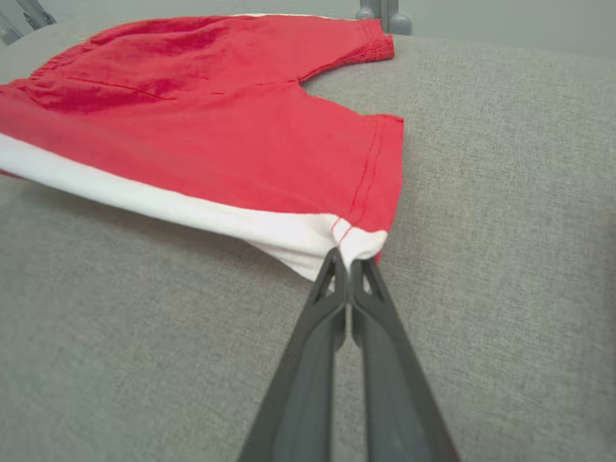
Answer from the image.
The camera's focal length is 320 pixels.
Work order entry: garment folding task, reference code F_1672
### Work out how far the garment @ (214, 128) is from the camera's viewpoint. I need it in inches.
9.3

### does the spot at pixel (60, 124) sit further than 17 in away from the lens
no

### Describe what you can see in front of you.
A red and white piece of clothing lies on a flat grey surface with a speckled, fabric-like look. My dark gripper reaches in from the bottom of the view, with its tips at a white corner of the cloth. Some metallic parts are partly visible along the top edge.

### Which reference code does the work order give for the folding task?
F_1672

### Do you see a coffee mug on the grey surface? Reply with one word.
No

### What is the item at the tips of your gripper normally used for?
Wearing as clothing

